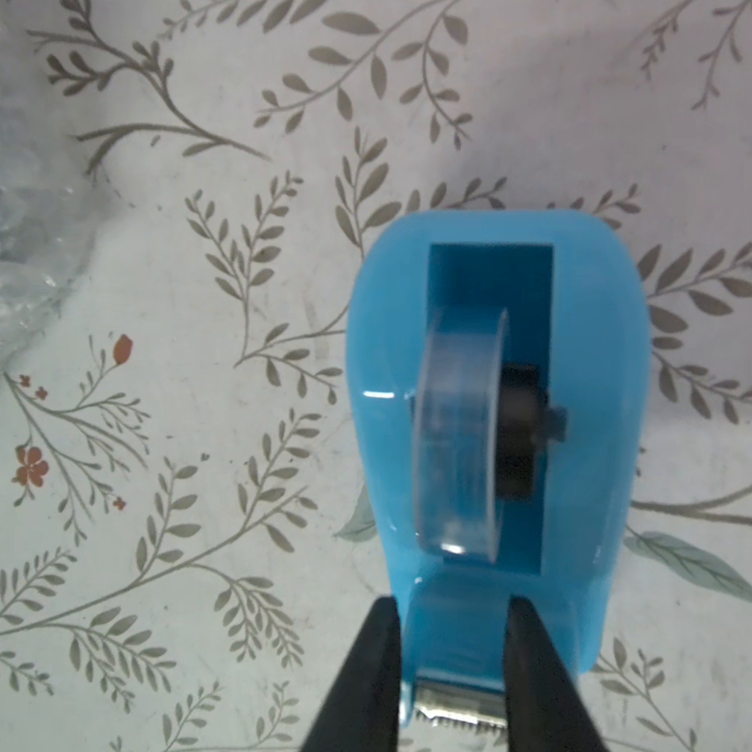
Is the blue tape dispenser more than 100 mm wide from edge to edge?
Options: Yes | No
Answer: No
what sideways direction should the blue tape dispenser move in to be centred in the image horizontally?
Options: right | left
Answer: left
